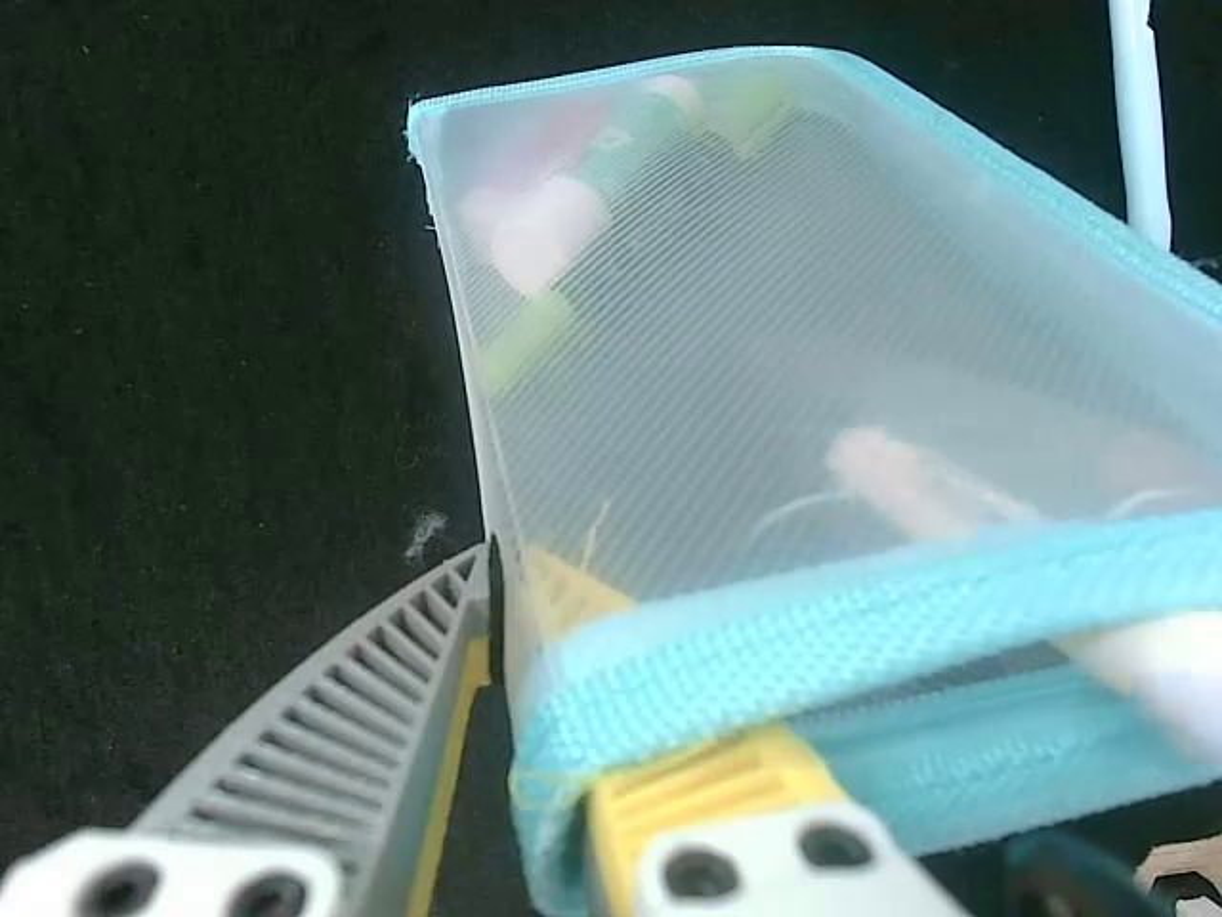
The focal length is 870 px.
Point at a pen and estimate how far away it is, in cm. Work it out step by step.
Position in the image: (1142, 115)
Edge pixels: (1117, 128), (1163, 123)
Size in pixels = √((1163 − 1117)² + (128 − 123)²) = 46 px
Real size ≈ 1.5 cm
Distance from the camera = focal length × real size ÷ size in pixels = 870 × 1.5 ÷ 46 = 28.4 cm
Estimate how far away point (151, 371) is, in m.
0.257
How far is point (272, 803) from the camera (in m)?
0.082
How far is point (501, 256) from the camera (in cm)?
23.9
